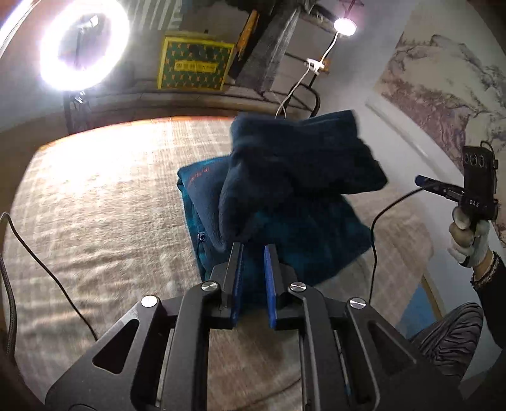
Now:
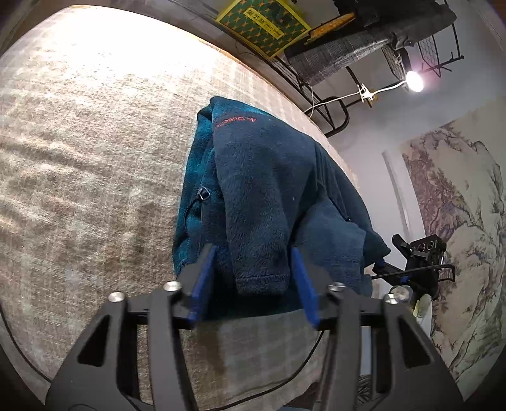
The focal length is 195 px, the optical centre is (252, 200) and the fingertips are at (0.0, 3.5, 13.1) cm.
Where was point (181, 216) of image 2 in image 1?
[197, 257]
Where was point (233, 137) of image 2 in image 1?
[197, 190]
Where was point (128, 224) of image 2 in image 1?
[166, 277]
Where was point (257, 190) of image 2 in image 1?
[226, 213]
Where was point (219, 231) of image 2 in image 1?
[219, 255]
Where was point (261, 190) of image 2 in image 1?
[229, 211]
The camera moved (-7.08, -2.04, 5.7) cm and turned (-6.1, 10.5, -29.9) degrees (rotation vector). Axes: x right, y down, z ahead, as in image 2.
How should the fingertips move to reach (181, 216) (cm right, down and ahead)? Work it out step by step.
Same point in image 1: (197, 257)
Lens distortion: too large to triangulate
Depth by eye ≈ 16.8 cm
Right of the camera ≈ -6.4 cm
Down from the camera ≈ 1.5 cm
Offset = (right, down, depth) - fingertips = (-6.4, 1.5, 16.8) - (0.0, 3.5, 13.1) = (-6.4, -2.0, 3.7) cm
Between the fingers? no
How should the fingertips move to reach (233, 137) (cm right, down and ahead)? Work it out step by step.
Same point in image 1: (197, 190)
Lens distortion: small
Without the rotation = (197, 190) rotated by (6.1, -10.5, 29.9) degrees = (175, 130)
Shift in x = 175 - 233 = -58 px
Pixels from centre = 175 - 252 = -77 px
Depth = (focal length · move right - pixels from centre · move ahead) / shift = (195 · (-7.08) - (-77) · 5.7) / (-58) = (-1380.6 - (-438.9)) / (-58) = -941.7 / (-58) = 16.2 cm
Right of the camera ≈ -1.6 cm
Down from the camera ≈ -5.4 cm
Offset = (right, down, depth) - fingertips = (-1.6, -5.4, 16.2) - (0.0, 3.5, 13.1) = (-1.6, -8.9, 3.1) cm
Between the fingers? no
